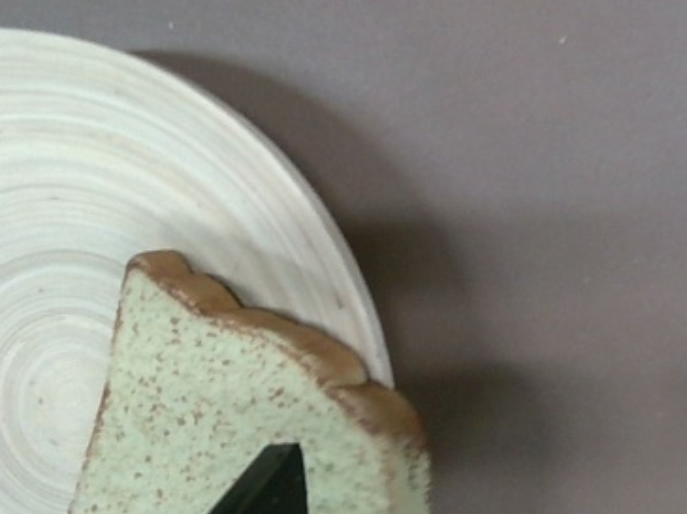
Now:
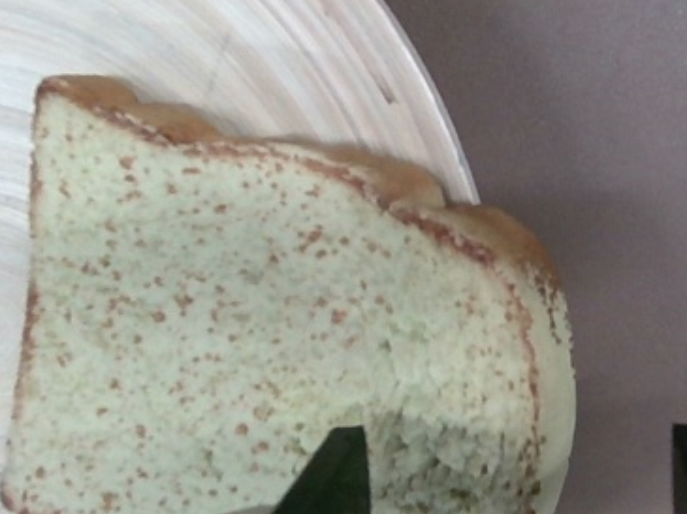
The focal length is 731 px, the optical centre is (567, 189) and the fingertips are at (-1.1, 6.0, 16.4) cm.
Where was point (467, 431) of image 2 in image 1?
out of view
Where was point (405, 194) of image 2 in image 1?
[336, 376]
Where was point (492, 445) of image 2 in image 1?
out of view
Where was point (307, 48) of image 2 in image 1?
[295, 261]
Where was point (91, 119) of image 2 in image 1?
[157, 289]
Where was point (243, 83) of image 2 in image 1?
[256, 271]
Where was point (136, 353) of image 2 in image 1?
[164, 441]
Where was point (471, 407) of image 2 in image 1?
out of view
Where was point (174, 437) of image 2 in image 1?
[179, 502]
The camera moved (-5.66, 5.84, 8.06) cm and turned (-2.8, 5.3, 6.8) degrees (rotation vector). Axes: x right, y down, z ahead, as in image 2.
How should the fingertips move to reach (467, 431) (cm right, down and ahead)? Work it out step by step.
Same point in image 1: out of view, so can't triangulate
Depth: about 15.2 cm
Right of the camera = (x - centre x) * depth / focal length = (467 - 567) * 15.2 / 731 = -2.1 cm
Down from the camera = (y - centre y) * depth / focal length = (431 - 189) * 15.2 / 731 = 5.0 cm
Offset = (right, down, depth) - fingertips = (-2.1, 5.0, 15.2) - (-1.1, 6.0, 16.4) = (-1.0, -1.0, -1.2) cm
Is that point where the fingertips would close? maybe
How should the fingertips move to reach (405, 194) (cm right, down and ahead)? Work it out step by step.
Same point in image 1: (336, 376)
Lens distortion: small
Without the rotation = (336, 376) rotated by (2.8, -5.3, -6.8) degrees = (285, 374)
Shift in y = 374 - 194 = 180 px
Pixels from centre = 374 - 189 = 185 px
Depth = (focal length * move down - pixels from centre * move ahead) / shift = (731 * 5.84 - 185 * 8.06) / 180 = (4269.04 - 1491.1) / 180 = 2777.94 / 180 = 15.4 cm
Right of the camera = (x - centre x) * depth / focal length = (405 - 567) * 15.4 / 731 = -3.4 cm
Down from the camera = (y - centre y) * depth / focal length = (194 - 189) * 15.4 / 731 = 0.1 cm
Offset = (right, down, depth) - fingertips = (-3.4, 0.1, 15.4) - (-1.1, 6.0, 16.4) = (-2.3, -5.9, -1.0) cm
Is that point where the fingertips would close? no
